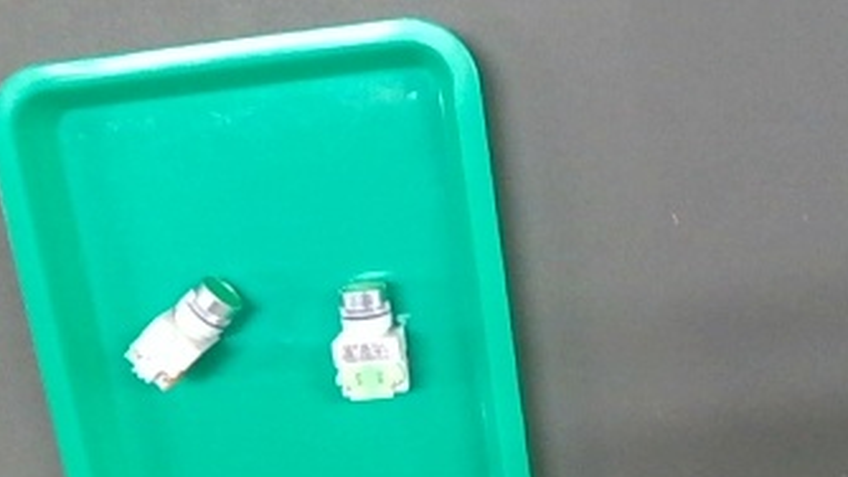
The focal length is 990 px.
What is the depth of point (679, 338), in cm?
56.6
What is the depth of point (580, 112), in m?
0.54
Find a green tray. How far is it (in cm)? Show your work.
Pixel: (298, 163)
Endpoints: (42, 362), (505, 302)
Size in the image = sqrt((505 - 42)**2 + (362 - 302)**2) = 467 px
Actual size ~ 26.1 cm
Depth = focal length * actual size / size in the image = 990 * 26.1 / 467 = 55.3 cm
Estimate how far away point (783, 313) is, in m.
0.56
